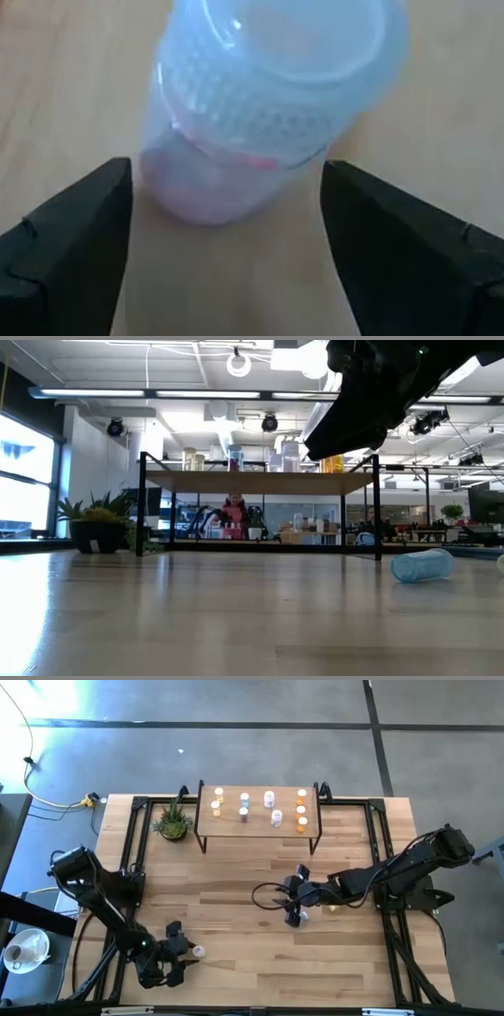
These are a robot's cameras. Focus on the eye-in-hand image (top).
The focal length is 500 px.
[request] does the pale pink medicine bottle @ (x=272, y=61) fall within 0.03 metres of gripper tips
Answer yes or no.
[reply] no
